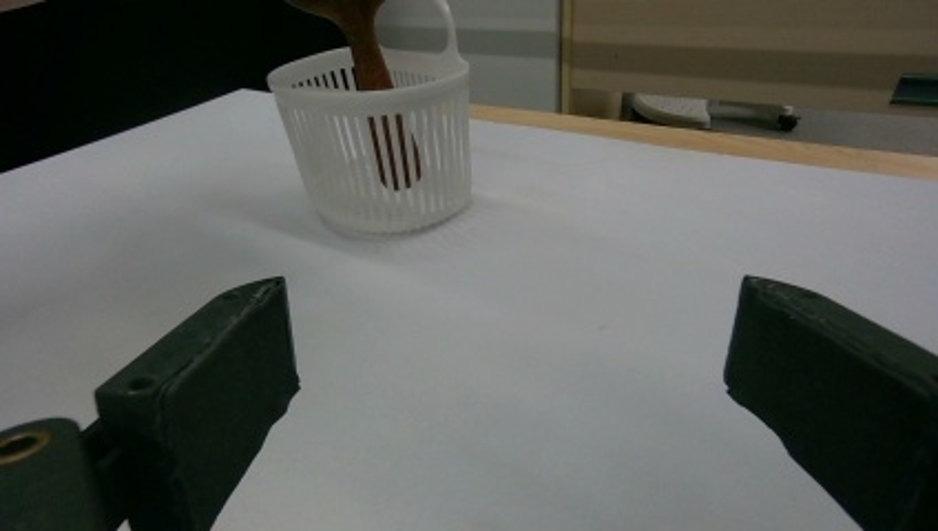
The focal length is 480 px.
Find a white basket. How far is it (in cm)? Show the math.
Position in the image: (388, 182)
Endpoints: (296, 162), (467, 100)
Size in the image = sqrt((467 - 296)**2 + (162 - 100)**2) = 182 px
Actual size ~ 11.8 cm
Distance = focal length * actual size / size in the image = 480 * 11.8 / 182 = 31.1 cm
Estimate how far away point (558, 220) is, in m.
0.323
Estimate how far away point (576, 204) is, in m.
0.337
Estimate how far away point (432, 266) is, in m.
0.292
